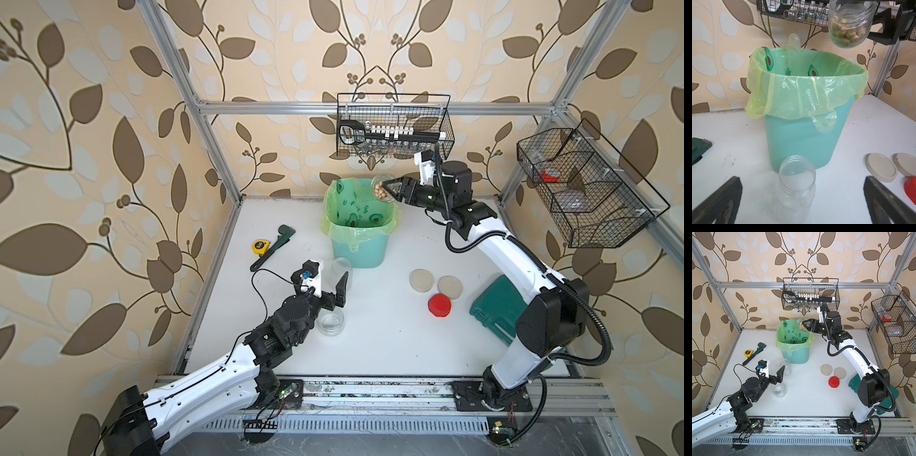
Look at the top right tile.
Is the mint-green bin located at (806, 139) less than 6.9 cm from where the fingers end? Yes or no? No
